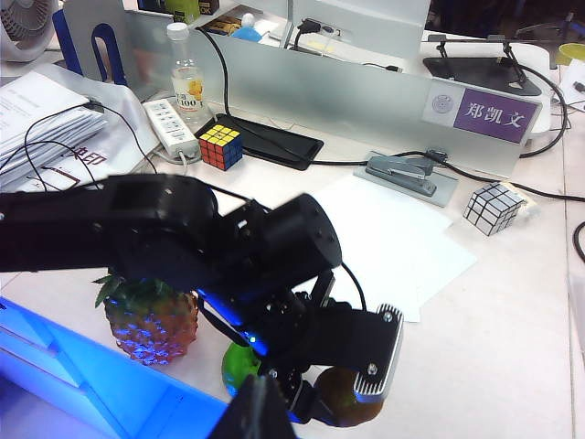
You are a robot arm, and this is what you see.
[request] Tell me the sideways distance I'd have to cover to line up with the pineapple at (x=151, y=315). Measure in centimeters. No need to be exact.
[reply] 16 to the left
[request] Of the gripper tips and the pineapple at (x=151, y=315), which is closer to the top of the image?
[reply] the pineapple at (x=151, y=315)
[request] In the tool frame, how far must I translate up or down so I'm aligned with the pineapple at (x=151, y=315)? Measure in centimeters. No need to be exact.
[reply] 25 down
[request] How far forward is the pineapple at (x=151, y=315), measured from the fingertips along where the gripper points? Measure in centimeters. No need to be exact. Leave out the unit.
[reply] 27
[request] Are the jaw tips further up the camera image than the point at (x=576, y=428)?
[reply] yes
